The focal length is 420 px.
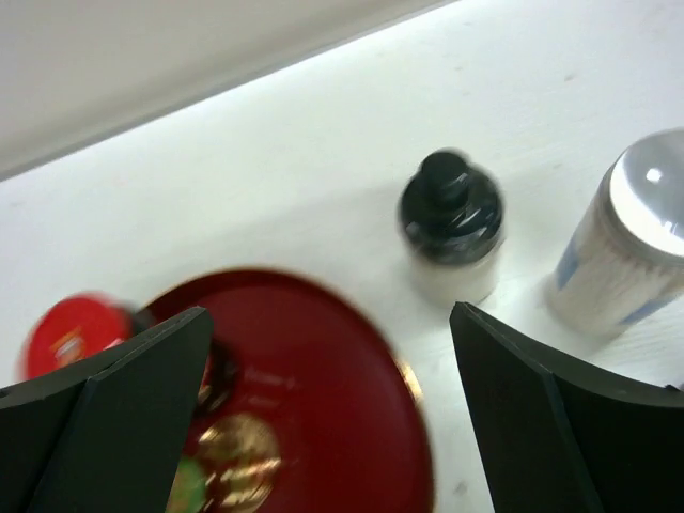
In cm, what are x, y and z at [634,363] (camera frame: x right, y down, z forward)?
(19.1, 6.8, 27.3)

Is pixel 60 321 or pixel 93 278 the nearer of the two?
pixel 60 321

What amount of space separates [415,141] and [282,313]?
0.629 ft

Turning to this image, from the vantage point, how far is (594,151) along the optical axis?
33.1 cm

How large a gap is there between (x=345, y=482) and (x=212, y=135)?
1.172ft

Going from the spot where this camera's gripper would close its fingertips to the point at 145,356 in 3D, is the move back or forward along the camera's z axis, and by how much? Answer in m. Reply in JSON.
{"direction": "back", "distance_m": 0.048}

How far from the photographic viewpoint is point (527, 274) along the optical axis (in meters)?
0.311

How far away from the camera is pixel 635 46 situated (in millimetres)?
355

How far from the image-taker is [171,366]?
115 millimetres

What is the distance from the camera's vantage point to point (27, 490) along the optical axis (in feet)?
0.216

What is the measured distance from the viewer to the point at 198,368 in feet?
0.446

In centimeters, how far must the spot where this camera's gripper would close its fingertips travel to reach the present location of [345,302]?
16.4

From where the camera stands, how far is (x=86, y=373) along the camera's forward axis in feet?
0.286

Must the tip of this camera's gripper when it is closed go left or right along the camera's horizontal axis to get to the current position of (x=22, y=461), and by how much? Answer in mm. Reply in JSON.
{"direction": "left", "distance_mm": 44}

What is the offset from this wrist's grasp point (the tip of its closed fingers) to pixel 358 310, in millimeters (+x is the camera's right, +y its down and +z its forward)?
(16, 17, 158)

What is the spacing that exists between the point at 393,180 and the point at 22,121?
45.7 cm

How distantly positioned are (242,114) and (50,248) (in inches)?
9.94

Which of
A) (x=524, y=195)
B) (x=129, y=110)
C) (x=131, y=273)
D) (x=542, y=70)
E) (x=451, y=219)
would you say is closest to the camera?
(x=451, y=219)

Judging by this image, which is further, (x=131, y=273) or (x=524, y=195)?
(x=131, y=273)

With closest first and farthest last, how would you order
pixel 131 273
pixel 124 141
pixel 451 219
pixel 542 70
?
pixel 451 219
pixel 542 70
pixel 131 273
pixel 124 141

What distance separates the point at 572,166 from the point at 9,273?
1.862 ft

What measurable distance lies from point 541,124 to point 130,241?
0.400 m

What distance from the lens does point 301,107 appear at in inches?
16.83

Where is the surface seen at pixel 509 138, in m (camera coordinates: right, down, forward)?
(0.140, -0.103, 0.354)

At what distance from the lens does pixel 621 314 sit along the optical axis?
22.4cm

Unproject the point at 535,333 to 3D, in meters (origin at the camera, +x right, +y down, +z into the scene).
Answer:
(0.135, 0.052, 0.295)

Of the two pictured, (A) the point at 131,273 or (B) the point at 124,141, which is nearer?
(A) the point at 131,273
